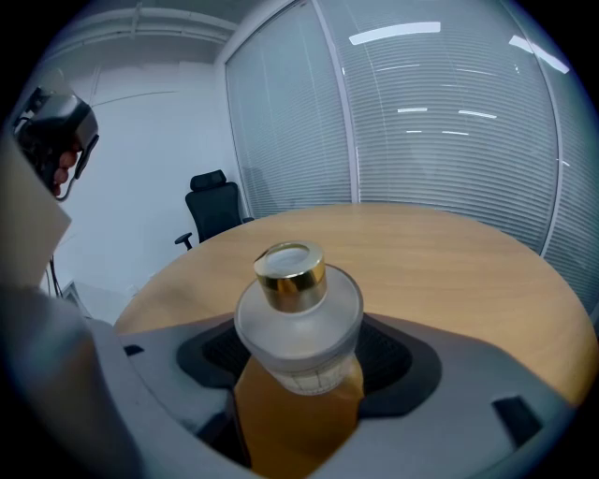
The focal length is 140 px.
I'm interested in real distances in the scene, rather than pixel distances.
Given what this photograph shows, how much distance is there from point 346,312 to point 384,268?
15.7 cm

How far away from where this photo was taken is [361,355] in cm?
7.0

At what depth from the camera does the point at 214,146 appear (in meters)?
1.18

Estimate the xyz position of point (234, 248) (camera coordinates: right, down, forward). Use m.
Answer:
(-0.176, 0.017, 0.349)

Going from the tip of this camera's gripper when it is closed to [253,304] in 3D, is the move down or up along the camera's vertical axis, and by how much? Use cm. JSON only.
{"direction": "up", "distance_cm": 1.8}

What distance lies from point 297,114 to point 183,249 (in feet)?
5.00

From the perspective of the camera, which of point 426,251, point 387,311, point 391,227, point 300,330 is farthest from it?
point 391,227

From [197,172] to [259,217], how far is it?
80.0cm

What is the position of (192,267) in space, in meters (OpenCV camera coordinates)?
(-0.255, 0.058, 0.278)

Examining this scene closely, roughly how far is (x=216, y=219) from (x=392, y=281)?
1.45m

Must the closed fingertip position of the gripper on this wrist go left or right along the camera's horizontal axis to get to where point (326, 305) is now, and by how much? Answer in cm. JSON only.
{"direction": "right", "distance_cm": 2.0}

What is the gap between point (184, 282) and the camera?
0.729ft

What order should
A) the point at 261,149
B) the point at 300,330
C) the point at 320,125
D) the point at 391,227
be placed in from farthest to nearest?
the point at 261,149, the point at 320,125, the point at 391,227, the point at 300,330

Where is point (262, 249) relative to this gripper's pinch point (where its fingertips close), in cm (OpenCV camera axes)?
(-8.4, -3.6, 21.2)

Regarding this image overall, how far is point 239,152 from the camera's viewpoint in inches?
44.61

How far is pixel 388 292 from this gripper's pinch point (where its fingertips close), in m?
0.12

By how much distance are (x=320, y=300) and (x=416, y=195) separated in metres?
0.75

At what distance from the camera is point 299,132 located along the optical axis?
741 millimetres

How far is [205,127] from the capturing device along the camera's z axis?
3.432 feet

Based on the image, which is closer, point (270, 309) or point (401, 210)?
point (270, 309)

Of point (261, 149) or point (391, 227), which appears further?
point (261, 149)

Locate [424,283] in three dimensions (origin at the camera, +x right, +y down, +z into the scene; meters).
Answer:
(0.160, 0.054, 0.146)

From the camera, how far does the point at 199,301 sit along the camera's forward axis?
172 millimetres

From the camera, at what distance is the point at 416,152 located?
0.46 m

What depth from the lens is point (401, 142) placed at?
0.48m

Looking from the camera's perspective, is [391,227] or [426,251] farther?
[391,227]

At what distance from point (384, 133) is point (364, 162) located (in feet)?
0.56
